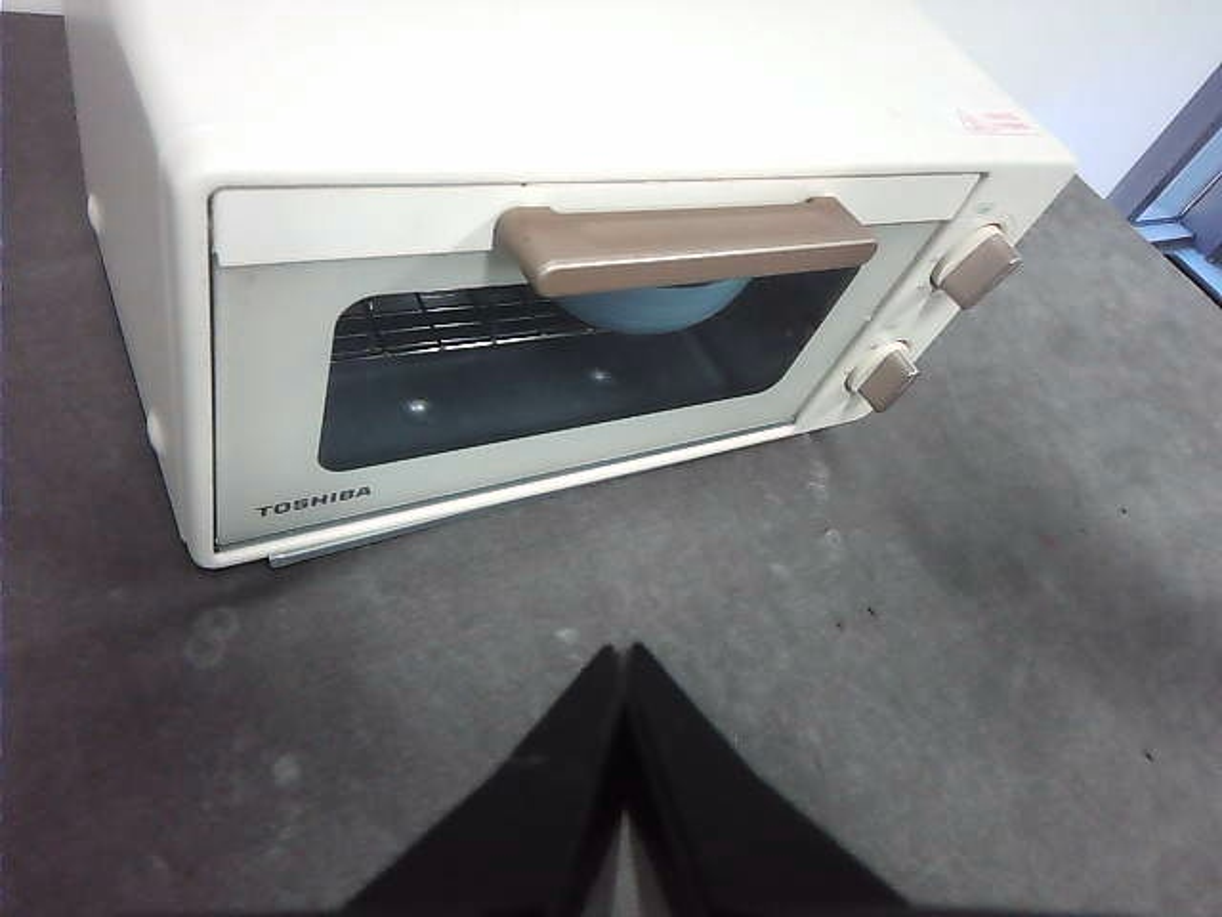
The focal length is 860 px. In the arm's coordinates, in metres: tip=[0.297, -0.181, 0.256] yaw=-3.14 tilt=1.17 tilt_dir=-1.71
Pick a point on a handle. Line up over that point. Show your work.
Handle: at (686, 241)
Going straight down, the gripper lands: below the image
Gap right in the image ≈ 0.026 m
Gap up in the image ≈ 0.166 m
Image right, in the arm's axes = (cos(yaw), sin(yaw)) = (cos(-3.14), sin(-3.14)) = (-1.000, -0.002)
Image up, in the arm's axes = (-sin(yaw), cos(yaw)) = (0.002, -1.000)
Move = gap right * image right + gap up * image up = 0.026 * (-1.000, -0.002) + 0.166 * (0.002, -1.000) = (-0.026, -0.166) m
New position = tip + move = (0.297, -0.181) + (-0.026, -0.166) = (0.271, -0.347) m
Length of the move = sqrt((-0.026)^2 + (-0.166)^2) = 0.168 m
Lined up already (within 0.02 m)? 0.168 >= 0.02, so no
